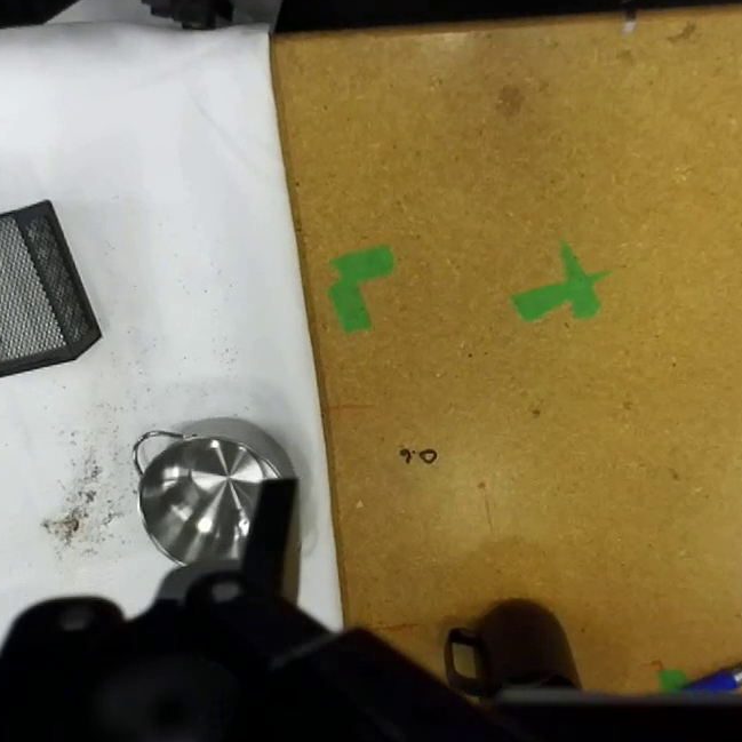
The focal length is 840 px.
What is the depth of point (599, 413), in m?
0.665
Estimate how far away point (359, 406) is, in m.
0.667
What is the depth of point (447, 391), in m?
0.662
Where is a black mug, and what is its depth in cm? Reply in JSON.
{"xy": [515, 640], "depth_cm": 65.8}
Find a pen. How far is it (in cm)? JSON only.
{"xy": [733, 677], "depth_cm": 74.2}
